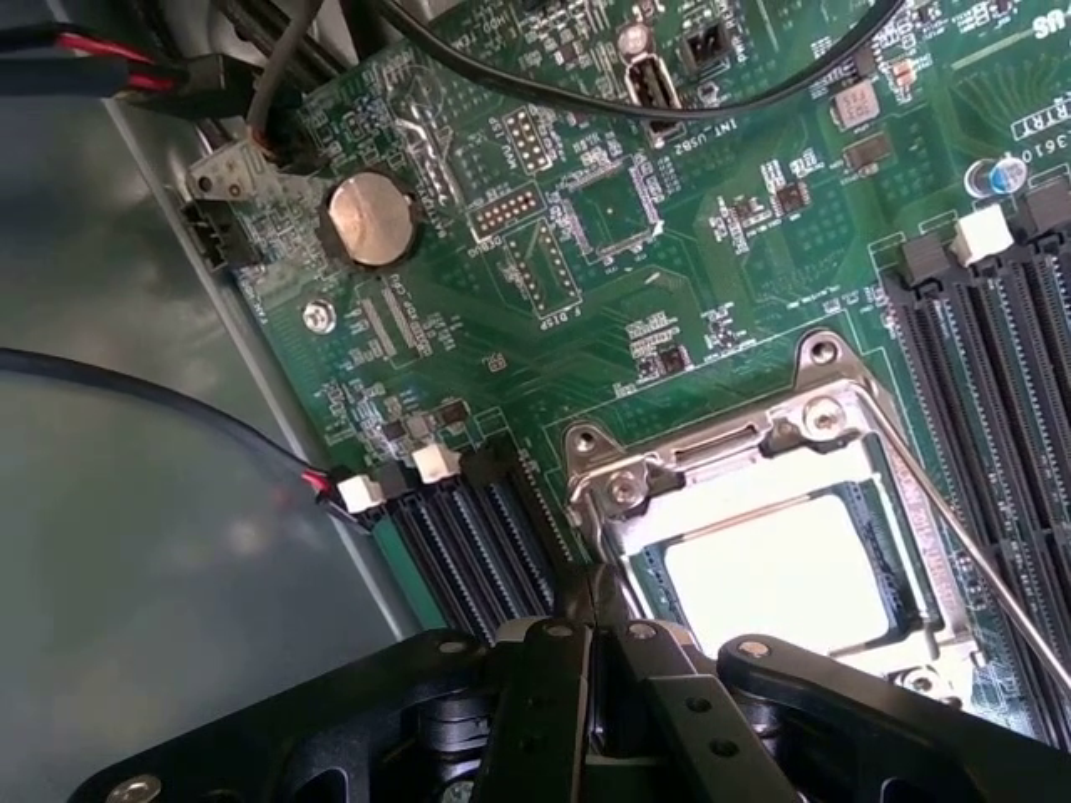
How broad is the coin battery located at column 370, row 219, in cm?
2.0 centimeters
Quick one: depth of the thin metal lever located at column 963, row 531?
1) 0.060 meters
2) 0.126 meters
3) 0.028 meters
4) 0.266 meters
2) 0.126 meters
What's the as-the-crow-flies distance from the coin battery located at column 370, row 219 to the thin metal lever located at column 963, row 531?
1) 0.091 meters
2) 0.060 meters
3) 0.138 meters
3) 0.138 meters
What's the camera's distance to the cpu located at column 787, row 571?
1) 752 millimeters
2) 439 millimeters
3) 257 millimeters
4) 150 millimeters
4) 150 millimeters
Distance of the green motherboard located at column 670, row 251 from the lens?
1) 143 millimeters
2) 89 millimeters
1) 143 millimeters
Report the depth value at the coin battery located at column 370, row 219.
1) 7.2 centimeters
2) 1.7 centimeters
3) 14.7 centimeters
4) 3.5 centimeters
3) 14.7 centimeters
